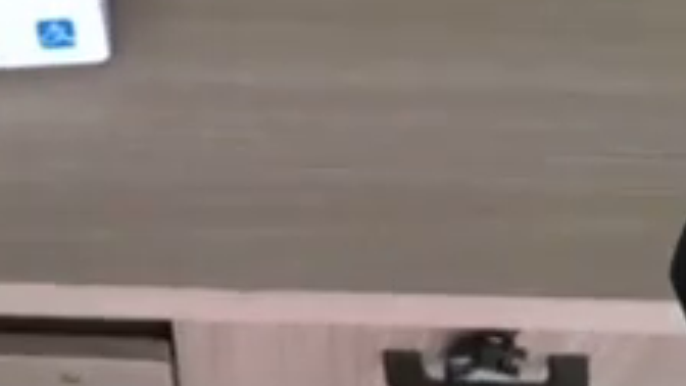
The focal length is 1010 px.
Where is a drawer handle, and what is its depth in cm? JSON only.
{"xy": [491, 369], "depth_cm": 50.7}
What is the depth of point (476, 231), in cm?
46.9
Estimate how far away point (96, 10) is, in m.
0.487
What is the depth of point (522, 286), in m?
0.454
